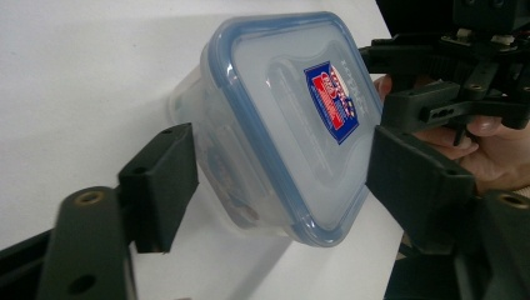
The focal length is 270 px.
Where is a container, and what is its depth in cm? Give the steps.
Pixel: (279, 103)
Edges: (233, 19), (343, 238)
Span in pixels = sqrt((343 - 233)^2 + (238 - 19)^2) = 245 px
Real span ≈ 9.1 cm
Depth = focal length * real span / span in pixels = 270 * 9.1 / 245 = 10.0 cm
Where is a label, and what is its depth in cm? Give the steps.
Pixel: (328, 90)
Edges: (318, 65), (348, 136)
Span in pixels = sqrt((348 - 318)^2 + (136 - 65)^2) = 77 px
Real span ≈ 3.6 cm
Depth = focal length * real span / span in pixels = 270 * 3.6 / 77 = 12.6 cm
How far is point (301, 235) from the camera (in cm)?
9.5
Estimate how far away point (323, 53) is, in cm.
13.6
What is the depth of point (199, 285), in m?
0.111
